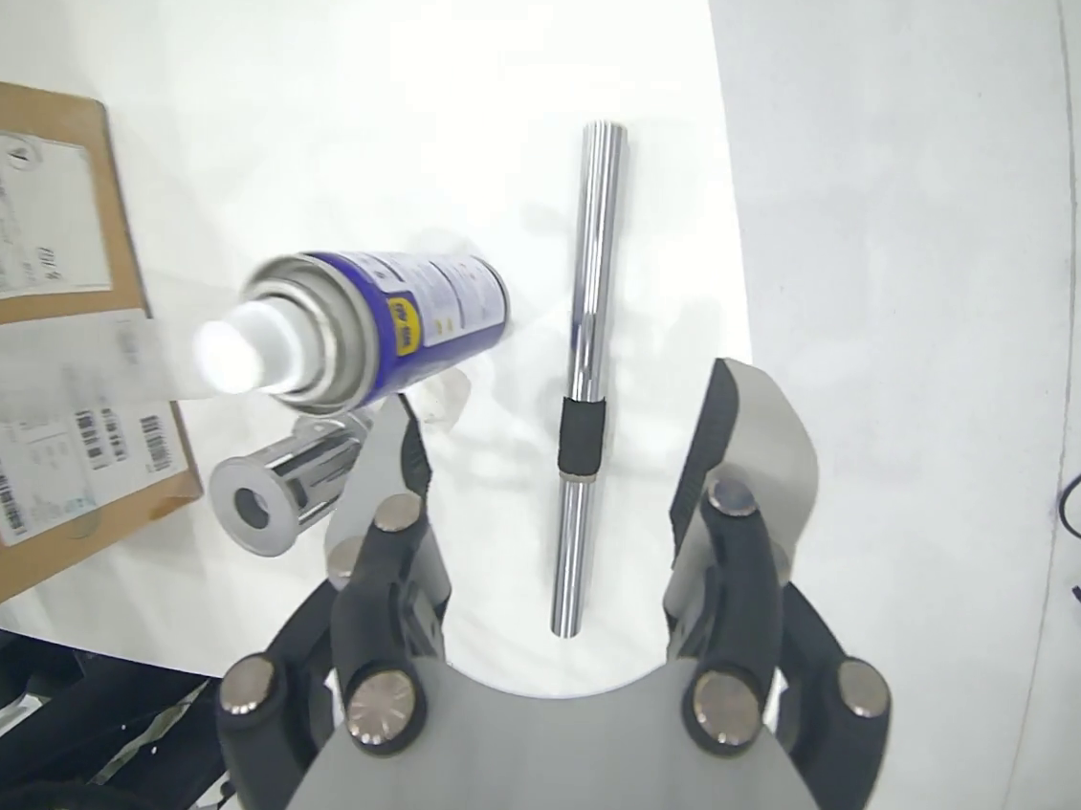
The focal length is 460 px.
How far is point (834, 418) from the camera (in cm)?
72.8
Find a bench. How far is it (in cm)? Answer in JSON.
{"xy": [359, 56], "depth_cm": 18.8}
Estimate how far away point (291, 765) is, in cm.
6.1
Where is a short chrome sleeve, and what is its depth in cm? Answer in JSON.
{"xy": [268, 485], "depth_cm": 18.5}
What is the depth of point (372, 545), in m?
0.081
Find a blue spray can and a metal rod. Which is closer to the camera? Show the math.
Blue spray can: at (409, 318), depth ≈ 13.2 cm
Metal rod: at (591, 288), depth ≈ 17.8 cm
Depths: 13.2 < 17.8
Closer to the camera: blue spray can
